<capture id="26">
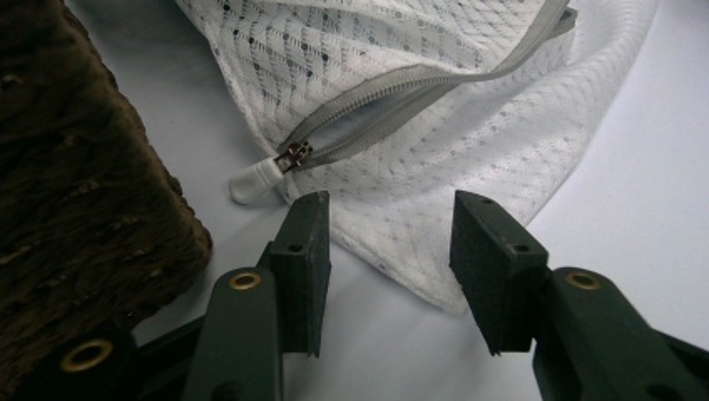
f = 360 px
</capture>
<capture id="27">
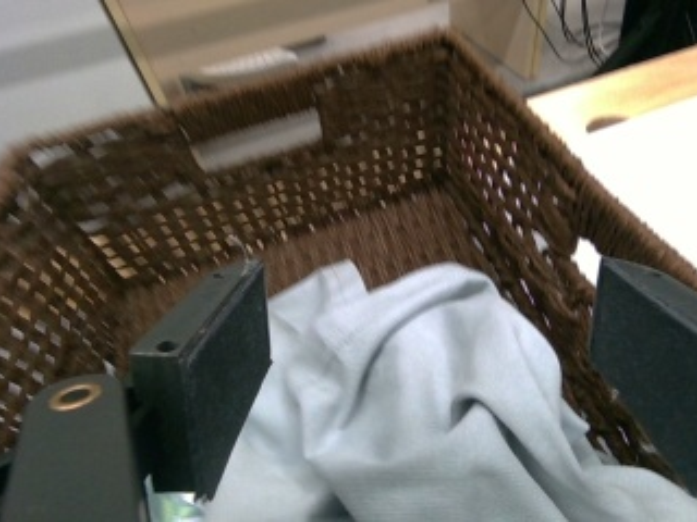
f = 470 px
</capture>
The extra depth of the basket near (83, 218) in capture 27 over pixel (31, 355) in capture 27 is 3.0 inches.
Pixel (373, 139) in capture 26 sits 4.4 inches from the camera.
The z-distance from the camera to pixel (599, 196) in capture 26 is 5.3 inches.
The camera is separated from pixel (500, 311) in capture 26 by 2.7 inches.
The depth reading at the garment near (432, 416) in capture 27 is 5.3 inches.
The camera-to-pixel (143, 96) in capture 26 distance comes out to 5.4 inches.
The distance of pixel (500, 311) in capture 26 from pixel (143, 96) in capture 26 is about 5.5 inches.
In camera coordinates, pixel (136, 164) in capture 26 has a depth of 2.4 inches.
